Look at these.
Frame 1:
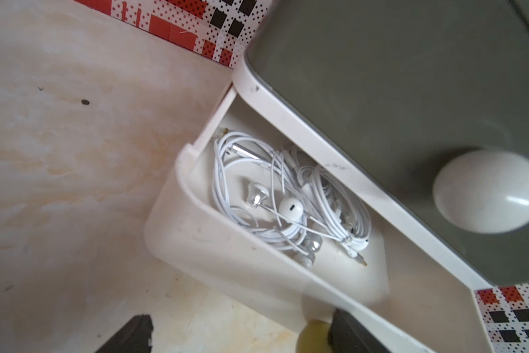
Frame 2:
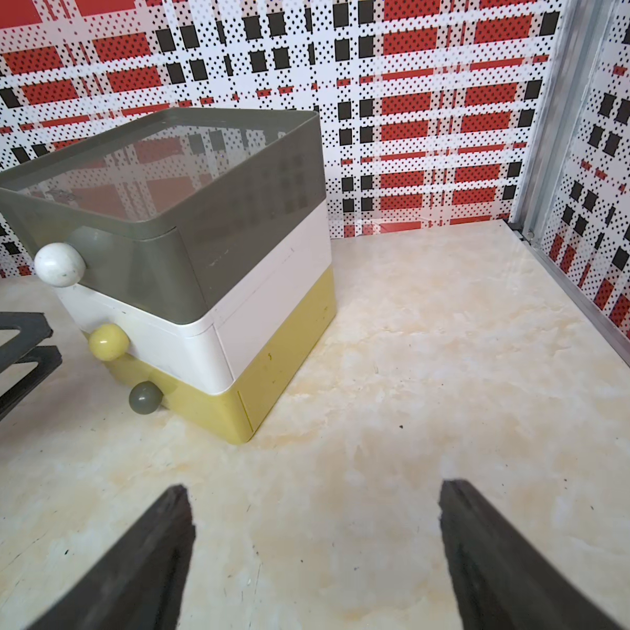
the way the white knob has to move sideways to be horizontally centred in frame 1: left.
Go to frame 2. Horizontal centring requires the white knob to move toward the right.
